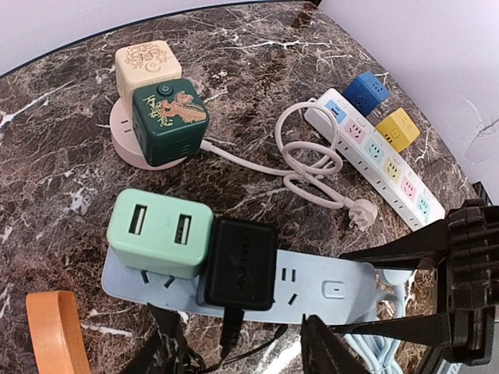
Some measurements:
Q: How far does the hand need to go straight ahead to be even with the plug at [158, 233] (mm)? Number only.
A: 21
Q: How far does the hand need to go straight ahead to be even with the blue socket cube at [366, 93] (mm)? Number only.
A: 360
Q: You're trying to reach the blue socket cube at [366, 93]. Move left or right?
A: right
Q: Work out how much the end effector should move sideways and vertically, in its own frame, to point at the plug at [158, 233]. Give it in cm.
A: left by 4, then up by 3
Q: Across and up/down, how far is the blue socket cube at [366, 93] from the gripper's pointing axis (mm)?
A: right by 200, then up by 72
